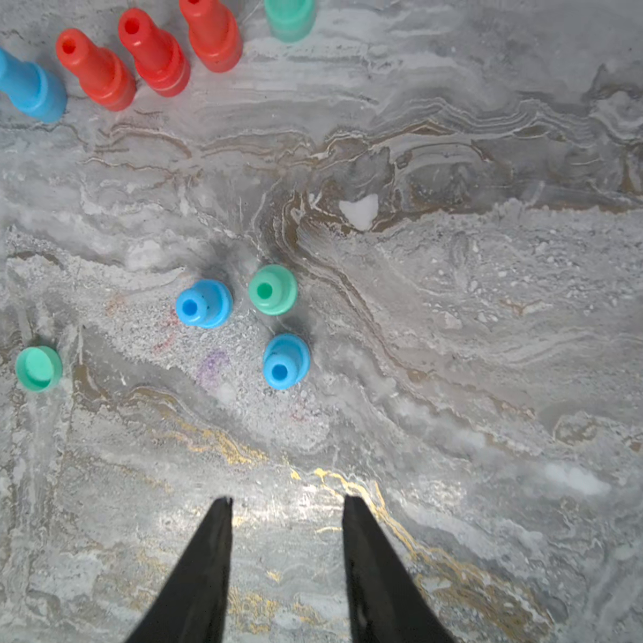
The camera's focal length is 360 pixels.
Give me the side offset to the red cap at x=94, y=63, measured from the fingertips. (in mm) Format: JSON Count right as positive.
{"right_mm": -101}
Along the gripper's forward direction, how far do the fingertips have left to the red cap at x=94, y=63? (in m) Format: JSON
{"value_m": 0.152}
